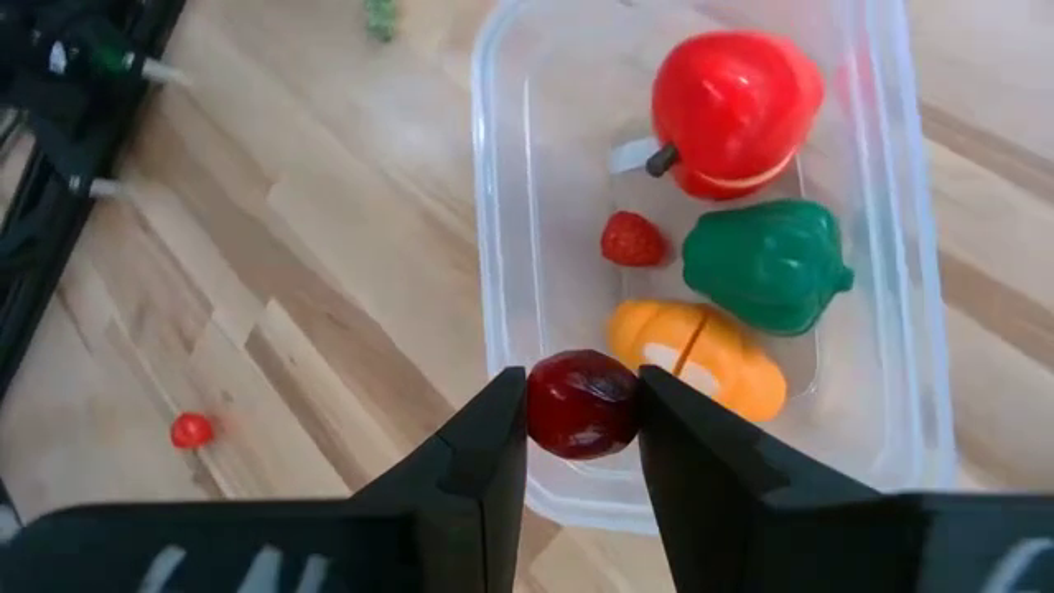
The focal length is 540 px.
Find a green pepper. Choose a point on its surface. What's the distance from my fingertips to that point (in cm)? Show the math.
Where the fingertips would meet: pixel (589, 389), depth ≈ 10.9 cm
Green pepper: pixel (769, 269), depth ≈ 17.8 cm
Ahead = object depth - fingertip depth = 17.8 - 10.9 = 6.9 cm
Right of the fingertips ≈ 6.7 cm
Down from the fingertips ≈ -2.8 cm
Straight-line distance = sqrt(ahead^2 + right^2 + down^2) = sqrt(6.9^2 + 6.7^2 + (-2.8)^2) = 10.0 cm
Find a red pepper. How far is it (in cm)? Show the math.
Location: (735, 101)
Edges: (651, 105), (819, 105)
Apparent span = 819 - 651 = 168 px
Physical span ≈ 5.7 cm
Depth = focal length * physical span / apparent span = 540 * 5.7 / 168 = 18.3 cm
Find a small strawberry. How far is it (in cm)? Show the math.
Location: (634, 242)
Edges: (601, 238), (666, 238)
Apparent span = 666 - 601 = 65 px
Physical span ≈ 2.7 cm
Depth = focal length * physical span / apparent span = 540 * 2.7 / 65 = 22.4 cm
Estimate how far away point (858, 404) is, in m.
0.20
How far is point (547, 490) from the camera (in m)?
0.17
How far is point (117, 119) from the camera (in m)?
0.40
